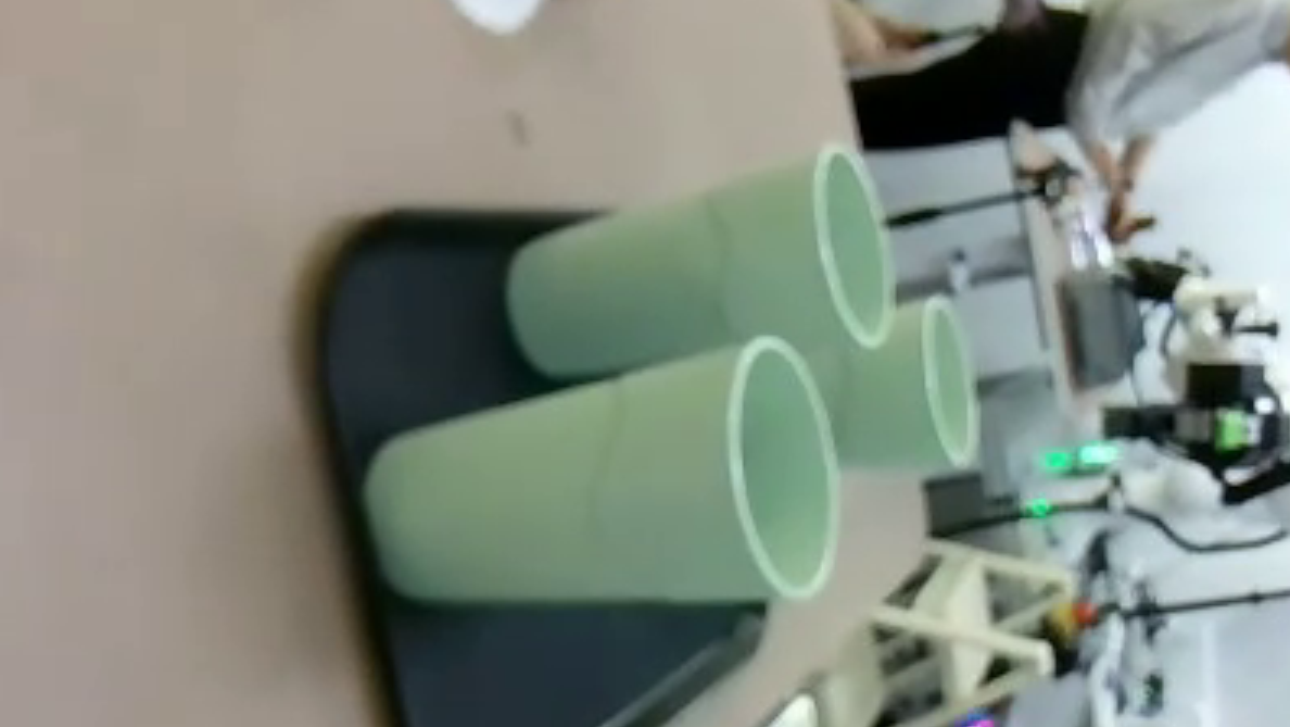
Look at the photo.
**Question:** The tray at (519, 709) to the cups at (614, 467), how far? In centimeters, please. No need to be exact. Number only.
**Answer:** 17

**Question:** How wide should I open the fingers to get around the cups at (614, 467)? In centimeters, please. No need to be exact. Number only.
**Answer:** 7

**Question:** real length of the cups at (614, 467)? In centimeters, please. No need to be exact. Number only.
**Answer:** 17

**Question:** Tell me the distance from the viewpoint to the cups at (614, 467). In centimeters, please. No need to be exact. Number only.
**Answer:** 38

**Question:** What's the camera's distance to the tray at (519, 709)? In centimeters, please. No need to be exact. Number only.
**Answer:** 50

